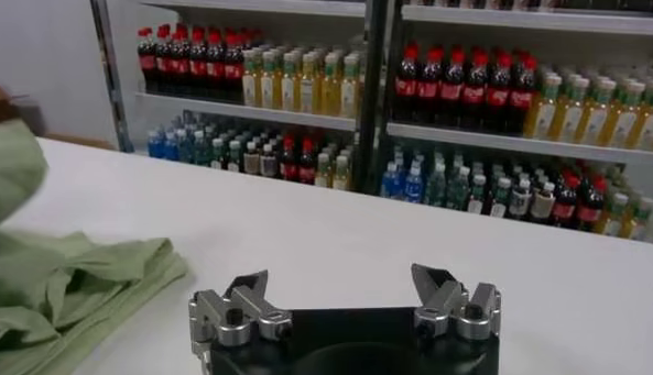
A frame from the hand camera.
**Need depth of pixel column 75, row 44 from the camera. Report lengths in inches.**
~84.4 inches.

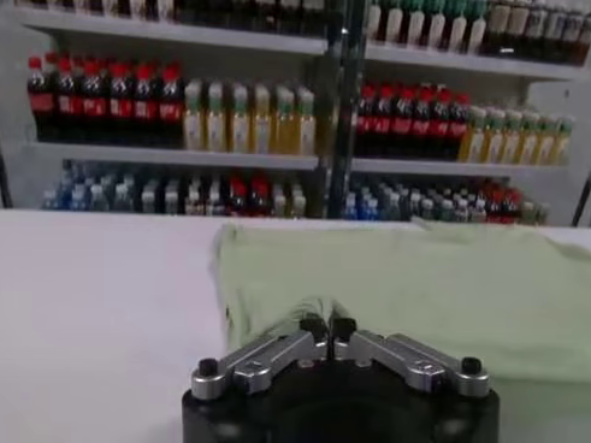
**Need depth of pixel column 231, row 334 from the camera. Report lengths in inches.**
~14.4 inches.

